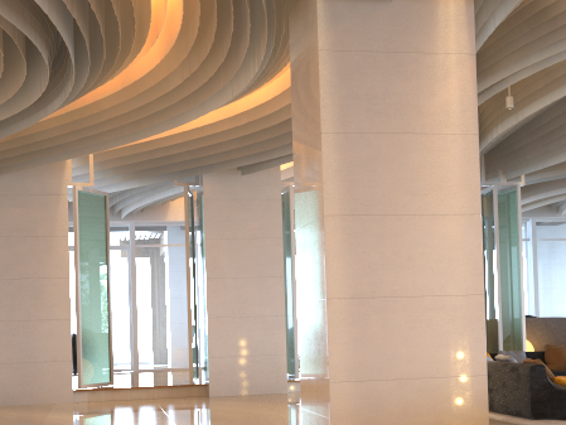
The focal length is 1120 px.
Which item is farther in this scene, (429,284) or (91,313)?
(91,313)

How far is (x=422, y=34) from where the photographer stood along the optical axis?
8.69 metres

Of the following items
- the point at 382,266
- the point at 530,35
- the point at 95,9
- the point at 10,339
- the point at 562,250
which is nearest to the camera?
the point at 382,266

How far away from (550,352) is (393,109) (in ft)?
26.7

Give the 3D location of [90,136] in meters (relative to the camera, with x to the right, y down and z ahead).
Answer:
(-2.56, -1.00, 15.36)

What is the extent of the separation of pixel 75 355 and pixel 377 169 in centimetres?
1159

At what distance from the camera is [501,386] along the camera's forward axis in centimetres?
1199

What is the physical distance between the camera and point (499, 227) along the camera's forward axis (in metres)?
19.9

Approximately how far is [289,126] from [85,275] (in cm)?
489

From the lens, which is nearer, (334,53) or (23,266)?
(334,53)

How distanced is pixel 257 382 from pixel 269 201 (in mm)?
2916

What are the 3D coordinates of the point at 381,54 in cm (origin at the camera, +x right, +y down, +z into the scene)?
(76, -120, 862)

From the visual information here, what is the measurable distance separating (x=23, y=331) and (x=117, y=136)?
4.39 m

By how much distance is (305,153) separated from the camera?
29.9 feet

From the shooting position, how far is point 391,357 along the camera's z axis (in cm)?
838

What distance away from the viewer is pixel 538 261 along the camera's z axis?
26.8 metres

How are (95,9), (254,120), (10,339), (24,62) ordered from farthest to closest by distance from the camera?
(10,339) → (254,120) → (24,62) → (95,9)

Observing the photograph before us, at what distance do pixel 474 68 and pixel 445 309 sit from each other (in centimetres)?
189

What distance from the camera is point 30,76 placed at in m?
12.2

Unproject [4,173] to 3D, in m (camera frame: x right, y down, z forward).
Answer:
(-4.16, -0.56, 17.29)

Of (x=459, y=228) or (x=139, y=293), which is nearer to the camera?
(x=459, y=228)

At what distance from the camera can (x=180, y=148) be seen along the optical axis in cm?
1716

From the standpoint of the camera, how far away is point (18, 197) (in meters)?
17.8
